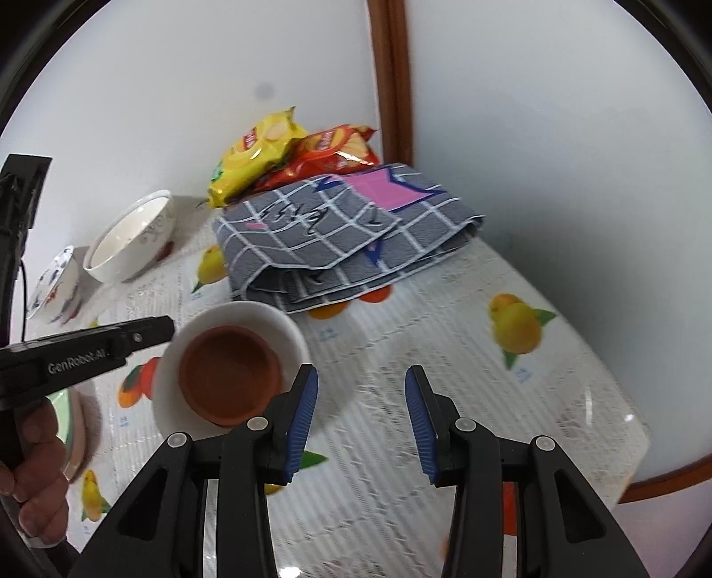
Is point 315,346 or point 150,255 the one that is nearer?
point 315,346

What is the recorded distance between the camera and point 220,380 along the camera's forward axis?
0.170 m

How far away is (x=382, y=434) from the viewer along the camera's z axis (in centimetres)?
17.9

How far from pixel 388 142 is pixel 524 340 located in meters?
0.491

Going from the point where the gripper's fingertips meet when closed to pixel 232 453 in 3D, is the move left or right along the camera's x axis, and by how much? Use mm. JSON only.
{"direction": "left", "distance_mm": 35}

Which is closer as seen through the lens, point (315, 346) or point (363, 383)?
point (363, 383)

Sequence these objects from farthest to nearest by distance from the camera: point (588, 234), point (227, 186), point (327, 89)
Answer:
point (327, 89) → point (227, 186) → point (588, 234)

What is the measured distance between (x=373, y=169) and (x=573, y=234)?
28.5 centimetres

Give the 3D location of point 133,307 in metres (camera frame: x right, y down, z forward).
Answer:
(-0.309, 0.005, 0.277)

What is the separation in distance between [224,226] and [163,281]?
0.132m

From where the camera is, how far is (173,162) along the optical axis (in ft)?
1.187

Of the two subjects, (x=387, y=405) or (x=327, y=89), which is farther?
(x=327, y=89)

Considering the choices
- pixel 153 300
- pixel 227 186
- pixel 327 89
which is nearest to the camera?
pixel 153 300

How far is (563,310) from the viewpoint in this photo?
335 mm

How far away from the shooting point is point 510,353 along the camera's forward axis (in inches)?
8.11

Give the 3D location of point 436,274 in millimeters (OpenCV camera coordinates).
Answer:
(75, -29, 266)

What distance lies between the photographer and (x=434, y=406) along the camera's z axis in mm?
84

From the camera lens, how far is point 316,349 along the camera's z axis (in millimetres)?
226

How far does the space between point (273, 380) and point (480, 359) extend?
0.160 m

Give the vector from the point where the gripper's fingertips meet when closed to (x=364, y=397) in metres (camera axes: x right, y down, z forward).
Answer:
(0.001, 0.034, 0.068)

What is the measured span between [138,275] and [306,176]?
301mm

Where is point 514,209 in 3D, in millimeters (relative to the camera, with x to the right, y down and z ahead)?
(234, -144, 358)

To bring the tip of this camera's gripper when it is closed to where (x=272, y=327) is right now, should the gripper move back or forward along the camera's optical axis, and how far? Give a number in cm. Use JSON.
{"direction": "forward", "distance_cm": 5.6}

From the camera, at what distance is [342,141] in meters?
0.346

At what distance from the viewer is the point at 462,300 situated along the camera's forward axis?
0.802 feet

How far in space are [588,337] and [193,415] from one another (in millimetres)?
473

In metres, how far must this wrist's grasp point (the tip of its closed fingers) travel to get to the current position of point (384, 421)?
0.075
